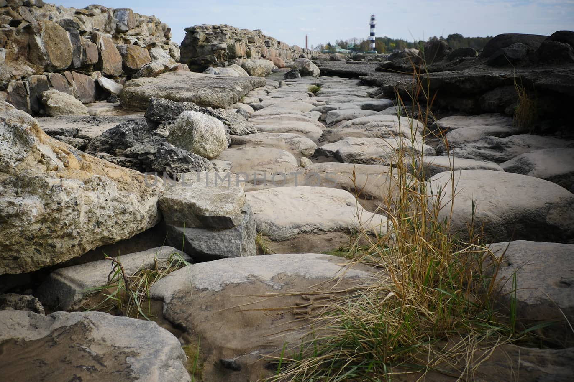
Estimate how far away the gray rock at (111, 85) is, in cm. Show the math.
Edge pixels: (96, 79), (121, 91)
Real size ≈ 38.2 cm
Size in the image = √((121 - 96)² + (91 - 79)²) = 28 px
Focal length ≈ 430 px
Depth = focal length · real size / size in the image = 430 · 38.2 / 28 = 586.6 cm
